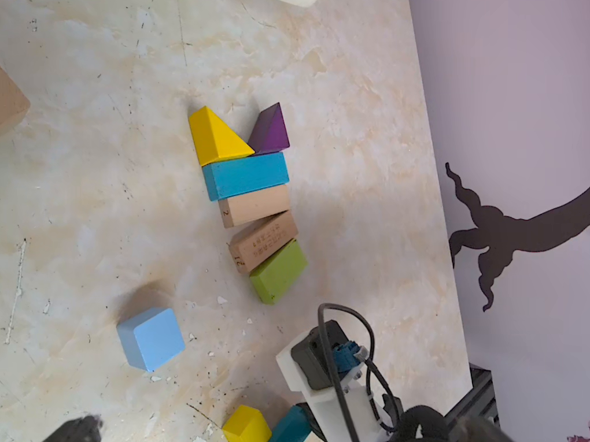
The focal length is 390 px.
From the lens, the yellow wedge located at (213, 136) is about 31.3 centimetres away.
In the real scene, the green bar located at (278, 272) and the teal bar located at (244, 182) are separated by 8.5 centimetres, point to point.
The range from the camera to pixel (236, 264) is 34.4 centimetres.
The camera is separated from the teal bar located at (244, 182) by 34.8 centimetres.
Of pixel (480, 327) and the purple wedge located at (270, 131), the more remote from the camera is pixel (480, 327).
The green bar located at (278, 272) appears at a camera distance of 36.5 centimetres.
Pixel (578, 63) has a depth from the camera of 60.3 centimetres.
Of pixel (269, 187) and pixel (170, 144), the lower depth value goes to pixel (170, 144).
